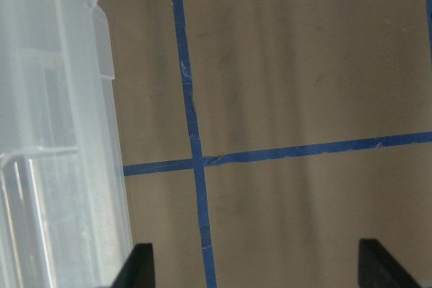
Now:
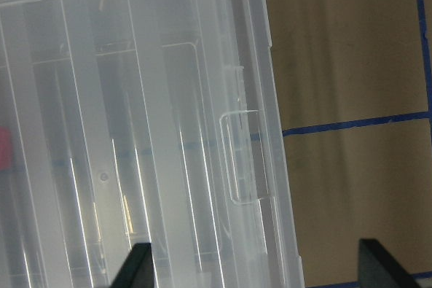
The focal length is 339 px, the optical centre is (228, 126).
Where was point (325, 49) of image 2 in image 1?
[282, 34]
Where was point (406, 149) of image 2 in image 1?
[402, 187]
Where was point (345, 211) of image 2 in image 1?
[310, 277]
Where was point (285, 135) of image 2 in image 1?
[219, 163]
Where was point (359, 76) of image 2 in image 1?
[333, 76]
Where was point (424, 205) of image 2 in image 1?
[427, 271]
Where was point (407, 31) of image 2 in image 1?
[407, 9]
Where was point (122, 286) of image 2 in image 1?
on the gripper
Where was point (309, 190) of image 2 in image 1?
[255, 246]
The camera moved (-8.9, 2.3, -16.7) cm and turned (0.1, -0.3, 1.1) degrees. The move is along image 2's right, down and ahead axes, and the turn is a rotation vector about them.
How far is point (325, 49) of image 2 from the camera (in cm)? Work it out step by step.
In image 1: (282, 34)
Lens distortion: small
Without the rotation = (282, 34) rotated by (-0.1, 0.3, -1.1) degrees = (282, 34)
Parallax in x = 282 - 325 = -43 px
Pixels from centre = 282 - 228 = 54 px
Depth = (focal length * move right - pixels from centre * move ahead) / parallax = (339 * (-8.9) - 54 * (-16.7)) / (-43) = (-3017.1 - (-901.8)) / (-43) = -2115.3 / (-43) = 49.2 cm
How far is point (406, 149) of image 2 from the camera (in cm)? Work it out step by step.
In image 1: (402, 187)
Lens distortion: small
Without the rotation = (402, 187) rotated by (-0.1, 0.3, -1.1) degrees = (405, 184)
Parallax in y = 184 - 149 = 35 px
Pixels from centre = 184 - 126 = 58 px
Depth = (focal length * move down - pixels from centre * move ahead) / parallax = (339 * 2.3 - 58 * (-16.7)) / 35 = (779.7 - (-968.6)) / 35 = 1748.3 / 35 = 50.0 cm
